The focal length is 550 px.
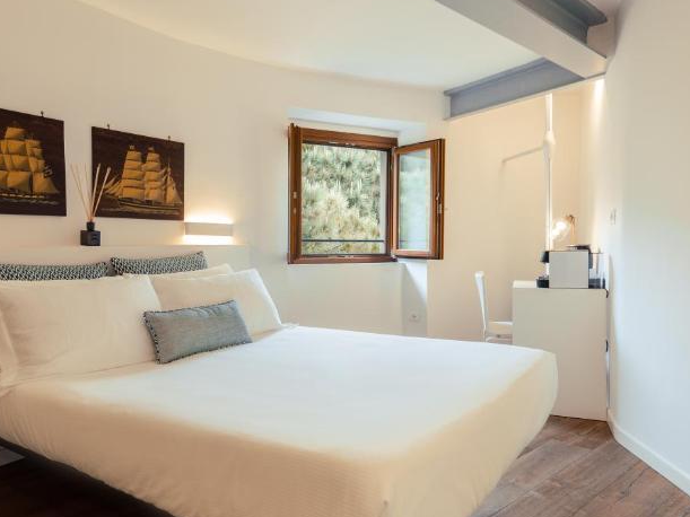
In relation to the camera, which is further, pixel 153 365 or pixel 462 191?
pixel 462 191

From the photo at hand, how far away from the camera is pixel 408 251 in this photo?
17.4 ft

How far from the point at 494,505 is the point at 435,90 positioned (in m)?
3.93

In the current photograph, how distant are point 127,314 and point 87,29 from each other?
6.00 feet

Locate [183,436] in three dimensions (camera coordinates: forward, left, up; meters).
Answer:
(1.63, 0.49, -0.54)

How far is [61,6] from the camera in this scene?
10.1 ft

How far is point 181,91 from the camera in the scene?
12.5 feet

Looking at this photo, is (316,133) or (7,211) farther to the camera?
(316,133)

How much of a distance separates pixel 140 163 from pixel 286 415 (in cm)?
244

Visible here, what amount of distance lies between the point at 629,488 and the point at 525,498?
569 mm

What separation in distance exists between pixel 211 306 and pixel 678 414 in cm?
243

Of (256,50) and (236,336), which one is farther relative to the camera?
(256,50)

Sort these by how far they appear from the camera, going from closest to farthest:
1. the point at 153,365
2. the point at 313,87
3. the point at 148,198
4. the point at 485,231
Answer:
the point at 153,365 → the point at 148,198 → the point at 313,87 → the point at 485,231

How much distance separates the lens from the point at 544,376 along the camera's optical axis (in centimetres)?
247

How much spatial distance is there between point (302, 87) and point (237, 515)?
3.84 m

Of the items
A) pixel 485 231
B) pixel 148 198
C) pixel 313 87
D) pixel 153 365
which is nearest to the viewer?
pixel 153 365

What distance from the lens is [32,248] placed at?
284 cm

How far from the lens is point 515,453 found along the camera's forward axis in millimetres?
2120

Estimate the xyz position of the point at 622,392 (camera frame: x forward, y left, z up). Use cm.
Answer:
(345, -170, -82)

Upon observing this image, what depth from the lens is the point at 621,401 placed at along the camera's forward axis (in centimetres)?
345

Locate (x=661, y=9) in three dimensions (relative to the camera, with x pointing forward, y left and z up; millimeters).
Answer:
(2978, -1662, 1315)

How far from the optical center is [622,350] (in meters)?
3.47

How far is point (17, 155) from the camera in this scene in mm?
2902
